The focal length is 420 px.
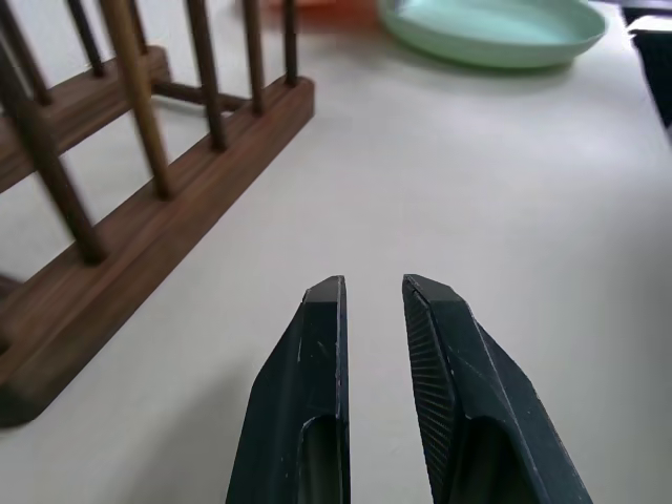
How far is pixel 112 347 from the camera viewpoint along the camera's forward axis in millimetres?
147

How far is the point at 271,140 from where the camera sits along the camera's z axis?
8.59 inches

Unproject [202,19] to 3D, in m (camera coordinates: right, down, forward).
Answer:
(-0.049, -0.085, 0.149)

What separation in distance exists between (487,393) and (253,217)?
159 millimetres

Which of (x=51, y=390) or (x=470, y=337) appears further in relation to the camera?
(x=51, y=390)

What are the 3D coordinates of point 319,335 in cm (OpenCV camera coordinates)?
(-0.3, 1.4, 7.2)

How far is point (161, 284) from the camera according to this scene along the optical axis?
0.168 metres

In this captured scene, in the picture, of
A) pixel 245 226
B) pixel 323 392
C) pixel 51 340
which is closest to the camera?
pixel 323 392

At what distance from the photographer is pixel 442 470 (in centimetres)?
6.5

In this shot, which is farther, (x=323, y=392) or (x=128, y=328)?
(x=128, y=328)

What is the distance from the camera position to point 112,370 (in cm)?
14.1

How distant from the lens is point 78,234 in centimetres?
13.2

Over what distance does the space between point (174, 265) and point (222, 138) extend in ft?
0.197

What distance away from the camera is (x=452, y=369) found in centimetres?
6.4

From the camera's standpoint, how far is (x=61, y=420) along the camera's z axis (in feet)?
0.423

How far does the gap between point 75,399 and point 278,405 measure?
108 mm

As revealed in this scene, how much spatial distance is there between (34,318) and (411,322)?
11.4 centimetres

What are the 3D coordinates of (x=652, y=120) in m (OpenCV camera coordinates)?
(0.223, -0.094, 0.288)

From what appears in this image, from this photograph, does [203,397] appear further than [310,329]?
Yes

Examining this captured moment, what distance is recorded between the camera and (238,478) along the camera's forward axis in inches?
2.14

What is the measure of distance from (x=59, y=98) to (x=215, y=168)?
4.60 inches

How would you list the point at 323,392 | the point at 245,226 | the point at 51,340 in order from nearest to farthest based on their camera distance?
1. the point at 323,392
2. the point at 51,340
3. the point at 245,226

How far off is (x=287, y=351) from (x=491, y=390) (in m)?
0.033
